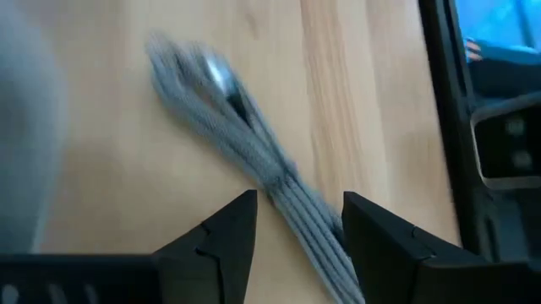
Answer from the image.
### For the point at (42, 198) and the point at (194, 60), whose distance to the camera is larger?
The point at (194, 60)

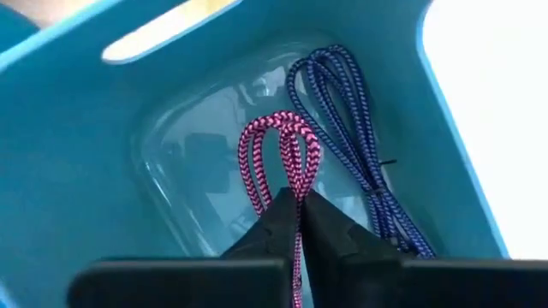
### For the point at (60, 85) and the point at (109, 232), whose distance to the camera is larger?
The point at (109, 232)

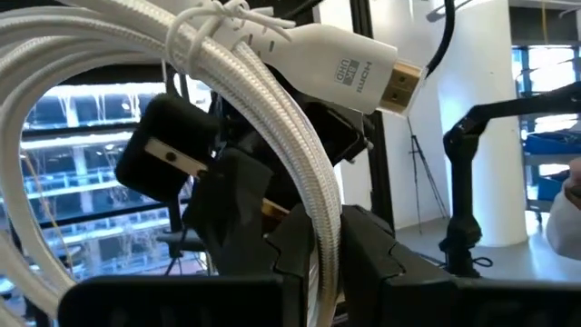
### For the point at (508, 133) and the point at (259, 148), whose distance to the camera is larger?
The point at (508, 133)

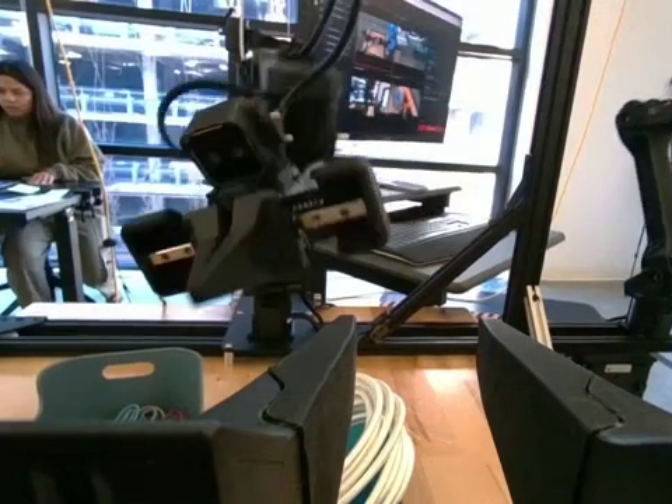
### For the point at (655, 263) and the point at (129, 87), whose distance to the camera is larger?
The point at (129, 87)

